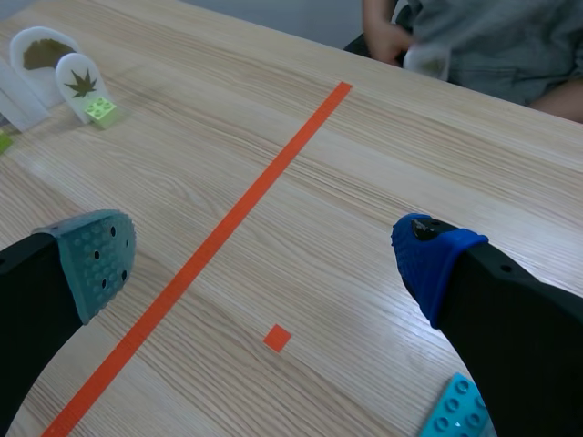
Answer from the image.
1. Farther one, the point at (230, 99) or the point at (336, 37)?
point at (336, 37)
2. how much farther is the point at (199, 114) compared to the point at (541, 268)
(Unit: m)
0.154
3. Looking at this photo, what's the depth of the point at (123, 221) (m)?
0.111
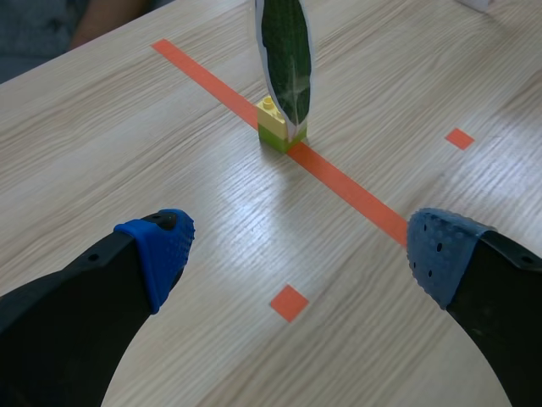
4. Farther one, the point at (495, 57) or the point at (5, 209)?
point at (495, 57)
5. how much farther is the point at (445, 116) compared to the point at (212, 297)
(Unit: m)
0.080
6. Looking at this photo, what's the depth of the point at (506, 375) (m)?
0.083
